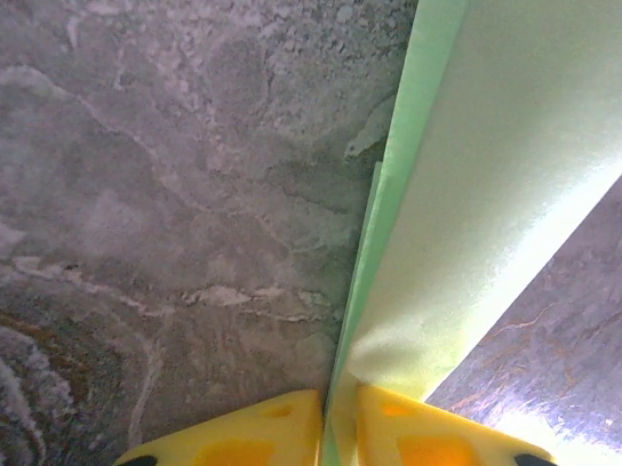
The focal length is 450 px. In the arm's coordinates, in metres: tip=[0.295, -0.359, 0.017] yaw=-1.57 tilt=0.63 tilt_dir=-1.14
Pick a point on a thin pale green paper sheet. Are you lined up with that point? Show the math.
Thin pale green paper sheet: at (566, 66)
Going straight down, the gripper lands at: (333, 412)
Error right in the image ≈ 0.049 m
Error up in the image ≈ 0.071 m
Image right, in the arm's axes = (cos(yaw), sin(yaw)) = (cos(-1.57), sin(-1.57)) = (0.001, -1.000)
Image up, in the arm's axes = (-sin(yaw), cos(yaw)) = (1.000, 0.001)
Move = error right × image right + error up × image up = 0.049 × (0.001, -1.000) + 0.071 × (1.000, 0.001) = (0.071, -0.049) m
Target = tip + move = (0.295, -0.359) + (0.071, -0.049) = (0.366, -0.408) m
Length of the move = √(0.071² + (-0.049)²) = 0.086 m
Lined up (within 0.02 m)? 0.086 ≥ 0.02, so no
